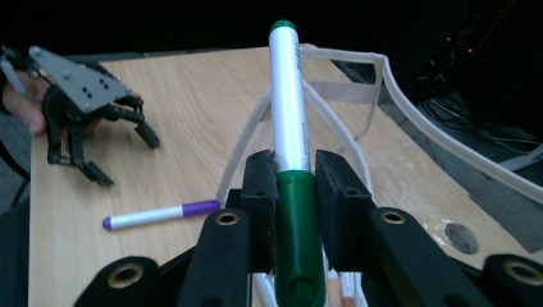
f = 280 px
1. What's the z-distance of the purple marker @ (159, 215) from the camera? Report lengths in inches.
The depth is 13.1 in.
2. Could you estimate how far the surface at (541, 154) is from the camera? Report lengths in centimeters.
Looks like 154.3 cm.
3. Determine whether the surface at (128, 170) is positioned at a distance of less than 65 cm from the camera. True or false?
true
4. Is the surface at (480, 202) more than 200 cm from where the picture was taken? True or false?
false
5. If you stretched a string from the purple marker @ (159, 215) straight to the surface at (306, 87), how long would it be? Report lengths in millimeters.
Approximately 231 mm.
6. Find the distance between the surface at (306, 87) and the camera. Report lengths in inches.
It's roughly 9.1 in from the lens.
